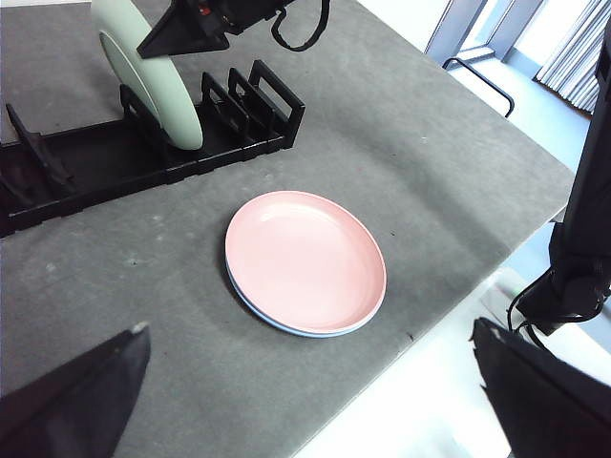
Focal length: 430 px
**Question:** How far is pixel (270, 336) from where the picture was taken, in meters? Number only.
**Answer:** 0.472

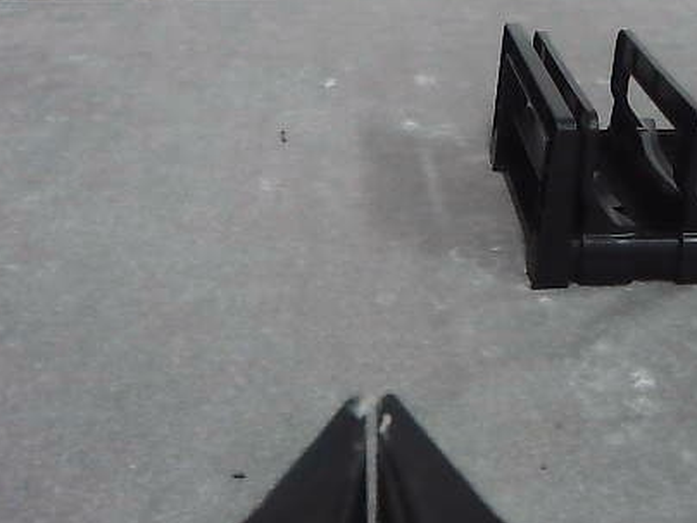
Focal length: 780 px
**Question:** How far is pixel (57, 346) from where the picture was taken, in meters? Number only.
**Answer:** 0.314

